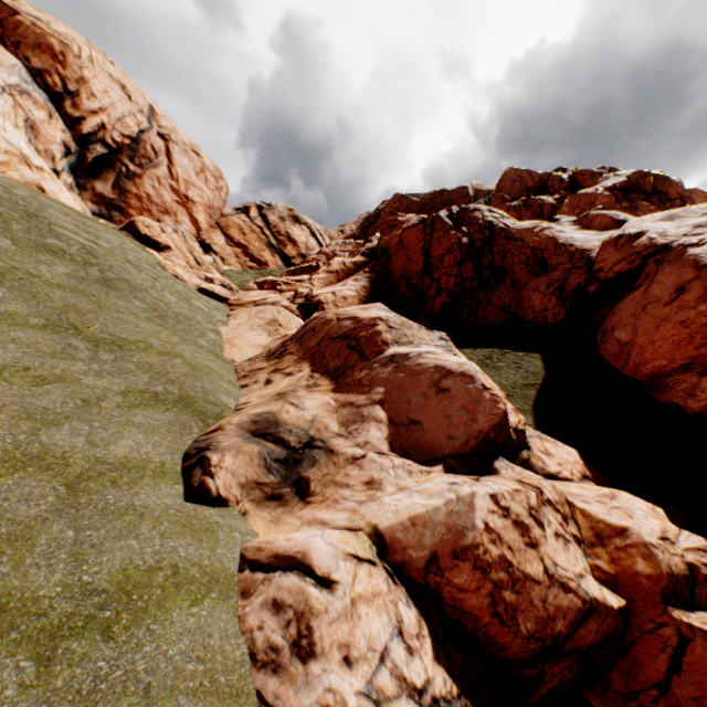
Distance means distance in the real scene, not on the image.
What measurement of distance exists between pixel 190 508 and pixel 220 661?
10.5 ft

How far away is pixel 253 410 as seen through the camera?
11648 millimetres

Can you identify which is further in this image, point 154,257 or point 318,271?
point 318,271

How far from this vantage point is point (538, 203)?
5412cm

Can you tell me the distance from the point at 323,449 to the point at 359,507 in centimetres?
228

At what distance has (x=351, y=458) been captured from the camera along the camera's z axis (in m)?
10.4

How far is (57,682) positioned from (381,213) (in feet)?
231

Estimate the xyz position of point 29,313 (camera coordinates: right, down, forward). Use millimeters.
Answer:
(-10540, -1311, 11492)

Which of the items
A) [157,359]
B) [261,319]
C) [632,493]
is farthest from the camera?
[261,319]

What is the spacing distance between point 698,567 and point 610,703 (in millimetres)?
4330

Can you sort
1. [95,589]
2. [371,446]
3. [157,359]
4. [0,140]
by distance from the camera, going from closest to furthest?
[95,589] < [371,446] < [157,359] < [0,140]

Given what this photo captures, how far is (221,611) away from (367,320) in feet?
35.9

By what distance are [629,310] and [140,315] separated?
26.4 meters

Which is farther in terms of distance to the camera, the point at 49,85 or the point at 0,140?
the point at 49,85

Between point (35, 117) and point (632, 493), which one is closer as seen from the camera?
point (632, 493)

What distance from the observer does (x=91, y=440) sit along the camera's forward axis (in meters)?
8.41

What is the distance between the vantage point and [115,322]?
1352cm

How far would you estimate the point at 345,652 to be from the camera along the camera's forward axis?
606cm

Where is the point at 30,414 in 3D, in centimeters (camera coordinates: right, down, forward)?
(-748, 142, 819)

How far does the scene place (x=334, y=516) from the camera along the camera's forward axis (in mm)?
8805

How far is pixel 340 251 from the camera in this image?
52.8m

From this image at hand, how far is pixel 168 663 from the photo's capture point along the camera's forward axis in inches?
205

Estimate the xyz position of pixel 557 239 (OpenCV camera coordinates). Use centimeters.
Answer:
(1702, -955, 2952)
